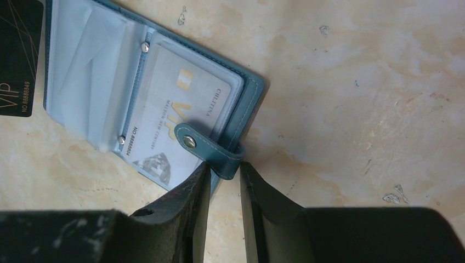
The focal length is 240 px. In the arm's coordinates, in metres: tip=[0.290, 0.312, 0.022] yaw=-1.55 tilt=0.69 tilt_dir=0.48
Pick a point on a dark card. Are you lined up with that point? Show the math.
Dark card: pixel (21, 12)
Where the gripper would land if it went straight down: (226, 165)
Gap right in the picture ≈ -0.137 m
Gap up in the picture ≈ 0.094 m
Picture right, in the arm's axes = (cos(yaw), sin(yaw)) = (cos(-1.55), sin(-1.55)) = (0.021, -1.000)
Picture up, in the arm's axes = (-sin(yaw), cos(yaw)) = (1.000, 0.021)
Move = gap right · picture right + gap up · picture up = -0.137 · (0.021, -1.000) + 0.094 · (1.000, 0.021) = (0.091, 0.139) m
Target = tip + move = (0.290, 0.312) + (0.091, 0.139) = (0.381, 0.451) m
Length of the move = √(0.091² + 0.139²) = 0.166 m
Lined up (within 0.02 m)? 0.166 ≥ 0.02, so no
